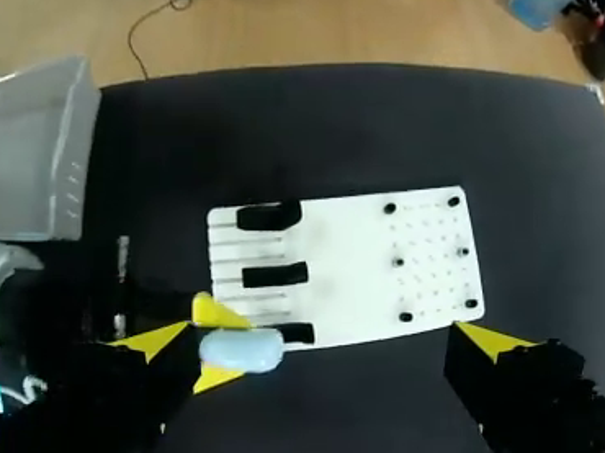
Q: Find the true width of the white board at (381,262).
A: 15.5 centimetres
